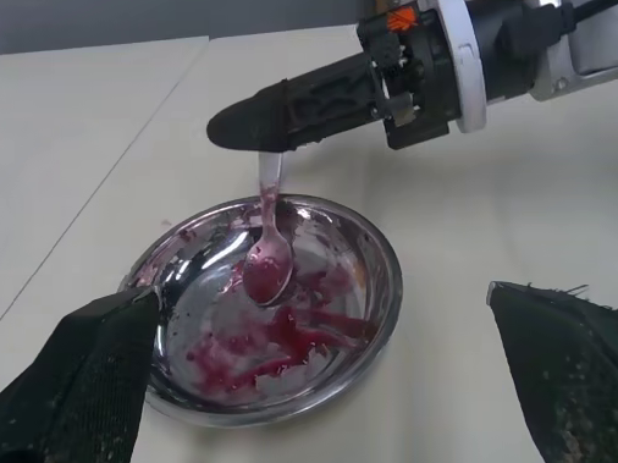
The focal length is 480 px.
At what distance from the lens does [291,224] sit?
0.862 ft

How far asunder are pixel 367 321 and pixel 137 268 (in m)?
0.12

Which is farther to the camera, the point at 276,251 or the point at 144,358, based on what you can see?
the point at 276,251

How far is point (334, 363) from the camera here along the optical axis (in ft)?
0.71

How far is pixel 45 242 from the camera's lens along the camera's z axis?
0.32m

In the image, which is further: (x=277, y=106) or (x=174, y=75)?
(x=174, y=75)

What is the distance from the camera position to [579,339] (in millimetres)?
73

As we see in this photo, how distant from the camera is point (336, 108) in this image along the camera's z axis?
222 millimetres

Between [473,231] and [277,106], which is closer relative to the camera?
[277,106]

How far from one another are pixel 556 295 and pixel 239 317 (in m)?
0.18

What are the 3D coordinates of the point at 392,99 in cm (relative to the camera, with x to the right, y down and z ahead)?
(3.6, -5.6, 21.3)

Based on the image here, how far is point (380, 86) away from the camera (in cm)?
21.2

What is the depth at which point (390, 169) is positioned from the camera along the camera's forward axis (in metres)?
0.32

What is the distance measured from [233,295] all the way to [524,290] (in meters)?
0.18

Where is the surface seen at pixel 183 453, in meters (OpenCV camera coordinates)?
(-0.053, 0.094, 0.196)

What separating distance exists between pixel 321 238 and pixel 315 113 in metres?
0.07

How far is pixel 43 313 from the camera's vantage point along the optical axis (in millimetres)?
270
